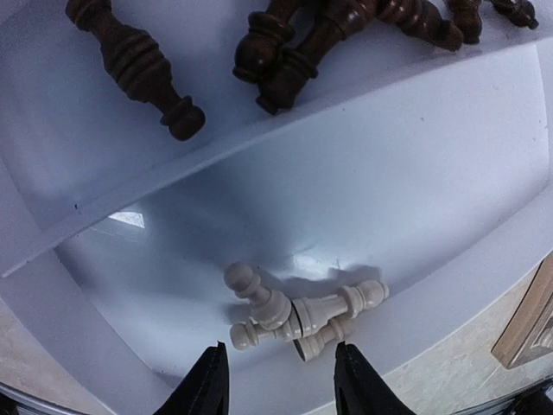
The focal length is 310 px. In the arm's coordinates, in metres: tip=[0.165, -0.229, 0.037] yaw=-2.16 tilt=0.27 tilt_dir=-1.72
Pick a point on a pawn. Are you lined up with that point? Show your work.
Pawn: pixel (135, 62)
Going straight down, the gripper lands at: (268, 324)
Offset right in the image ≈ -0.035 m
Offset up in the image ≈ 0.093 m
Image right, in the arm's axes = (cos(yaw), sin(yaw)) = (cos(-2.16), sin(-2.16)) = (-0.556, -0.831)
Image up, in the arm's axes = (-sin(yaw), cos(yaw)) = (0.831, -0.556)
Move = offset right × image right + offset up × image up = -0.035 × (-0.556, -0.831) + 0.093 × (0.831, -0.556) = (0.097, -0.023) m
Target = tip + move = (0.165, -0.229) + (0.097, -0.023) = (0.262, -0.252) m
Length of the move = √(0.097² + (-0.023)²) = 0.100 m
Lined up (within 0.02 m)? 0.100 ≥ 0.02, so no
